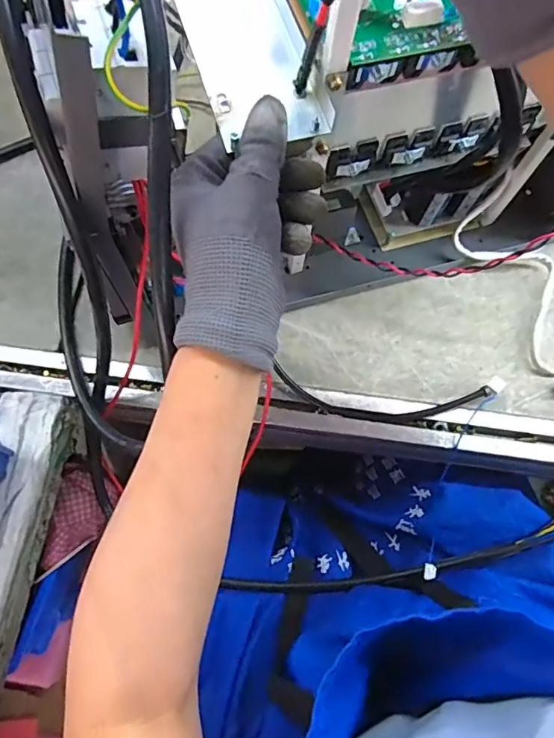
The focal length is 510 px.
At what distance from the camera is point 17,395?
17.05 inches

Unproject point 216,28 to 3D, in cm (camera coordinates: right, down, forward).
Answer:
(-3.7, -21.1, 30.8)

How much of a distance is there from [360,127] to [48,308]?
1.078 feet

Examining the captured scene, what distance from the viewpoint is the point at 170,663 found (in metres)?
0.260

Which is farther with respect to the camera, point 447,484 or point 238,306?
point 447,484

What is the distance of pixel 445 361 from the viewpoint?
49.2cm

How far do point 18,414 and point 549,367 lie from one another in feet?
1.582

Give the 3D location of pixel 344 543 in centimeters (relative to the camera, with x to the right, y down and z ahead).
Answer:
(7.5, 19.1, 56.7)

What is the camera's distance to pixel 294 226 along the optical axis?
0.277 metres

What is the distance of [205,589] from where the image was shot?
0.925 ft

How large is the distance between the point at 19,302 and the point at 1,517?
0.203 meters

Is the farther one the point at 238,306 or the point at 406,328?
the point at 406,328

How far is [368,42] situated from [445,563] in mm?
449

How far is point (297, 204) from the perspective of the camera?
0.283 m

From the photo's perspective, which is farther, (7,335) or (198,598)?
(7,335)

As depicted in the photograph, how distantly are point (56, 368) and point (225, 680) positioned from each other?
0.326 m

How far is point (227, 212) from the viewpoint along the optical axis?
24.4 cm

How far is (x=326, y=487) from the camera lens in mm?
591

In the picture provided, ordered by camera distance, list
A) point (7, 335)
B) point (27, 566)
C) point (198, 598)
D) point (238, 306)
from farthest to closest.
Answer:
point (7, 335) > point (27, 566) > point (198, 598) > point (238, 306)

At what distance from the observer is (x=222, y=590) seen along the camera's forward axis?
530mm

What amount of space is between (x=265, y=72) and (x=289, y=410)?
276mm

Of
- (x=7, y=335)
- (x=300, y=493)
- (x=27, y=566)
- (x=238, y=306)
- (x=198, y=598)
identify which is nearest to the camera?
(x=238, y=306)

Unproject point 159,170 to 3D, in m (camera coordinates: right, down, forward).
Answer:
(-0.057, -0.097, 0.245)
